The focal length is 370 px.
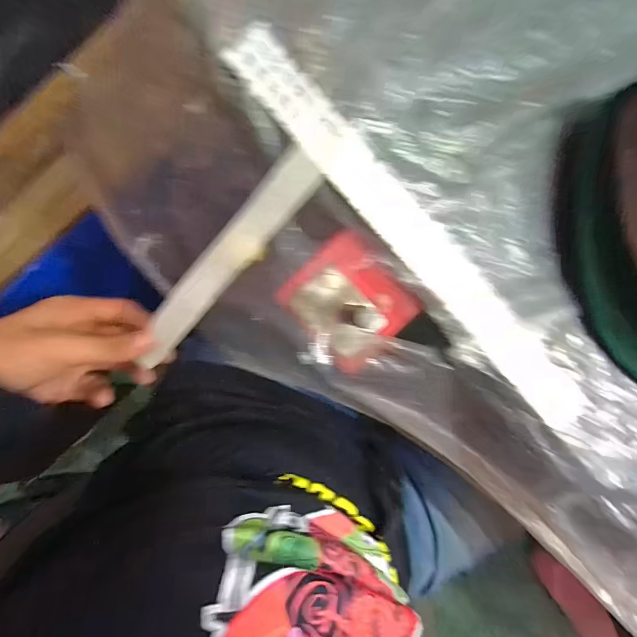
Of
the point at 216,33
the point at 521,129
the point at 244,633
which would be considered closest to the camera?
the point at 244,633

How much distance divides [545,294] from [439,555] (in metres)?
0.36

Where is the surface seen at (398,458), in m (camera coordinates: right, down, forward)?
(0.097, 0.170, 0.447)

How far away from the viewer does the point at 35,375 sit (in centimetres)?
23.9

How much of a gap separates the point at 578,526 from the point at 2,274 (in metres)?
0.82

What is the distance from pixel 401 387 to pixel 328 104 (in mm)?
195

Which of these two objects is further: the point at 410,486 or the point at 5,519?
the point at 410,486

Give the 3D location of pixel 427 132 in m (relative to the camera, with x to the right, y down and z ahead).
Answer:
(0.068, -0.116, 0.230)

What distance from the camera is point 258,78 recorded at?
0.22 m

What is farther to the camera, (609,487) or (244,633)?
(609,487)

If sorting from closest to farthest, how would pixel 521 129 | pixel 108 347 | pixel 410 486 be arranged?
1. pixel 521 129
2. pixel 108 347
3. pixel 410 486

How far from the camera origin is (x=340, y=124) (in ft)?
0.74

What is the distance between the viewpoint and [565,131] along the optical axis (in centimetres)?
23.6

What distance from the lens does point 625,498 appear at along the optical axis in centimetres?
26.6

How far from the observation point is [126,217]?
31.6cm

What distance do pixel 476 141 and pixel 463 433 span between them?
8.15 inches

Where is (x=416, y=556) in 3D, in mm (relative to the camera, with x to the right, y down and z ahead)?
(116, 281, 433)

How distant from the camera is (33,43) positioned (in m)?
0.52

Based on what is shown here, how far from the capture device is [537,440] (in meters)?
0.26

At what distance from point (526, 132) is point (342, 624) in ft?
1.08

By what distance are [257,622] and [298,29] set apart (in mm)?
326

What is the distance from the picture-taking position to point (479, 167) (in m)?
0.23

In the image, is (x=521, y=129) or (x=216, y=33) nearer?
(x=216, y=33)
